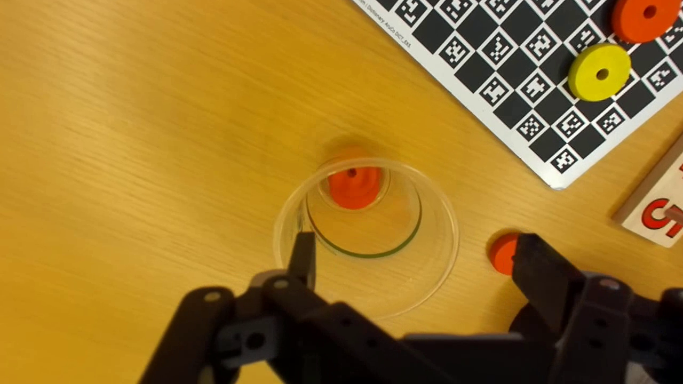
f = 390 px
width of the yellow disc at (601, 67) in scene	3.7 cm.
the orange circle at (503, 248) observed depth	31.8 cm.
the orange disc at (354, 183) z distance from camera	26.8 cm.
